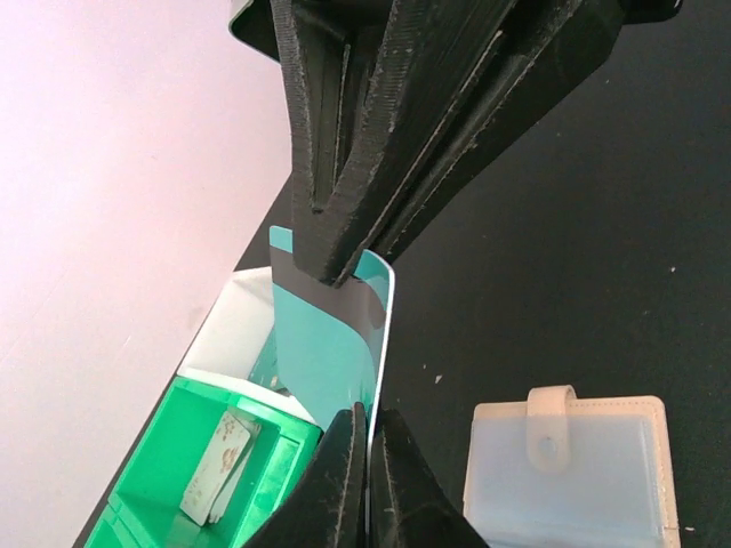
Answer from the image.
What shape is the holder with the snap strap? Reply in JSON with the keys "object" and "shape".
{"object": "holder with the snap strap", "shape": "rectangle with rounded corners"}
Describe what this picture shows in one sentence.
Black gripper fingers hold a bent teal card with a dark stripe over a black surface, with a green bin and a white bin on the left and a tan-edged card holder on the right.
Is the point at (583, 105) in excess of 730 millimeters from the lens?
no
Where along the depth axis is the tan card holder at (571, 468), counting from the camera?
around 224 millimeters
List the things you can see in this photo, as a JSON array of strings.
["black gripper fingers", "teal card with a dark stripe", "green bin", "white bin", "cards in the green bin", "card holder with a snap strap", "black table surface", "pale wall or surface"]
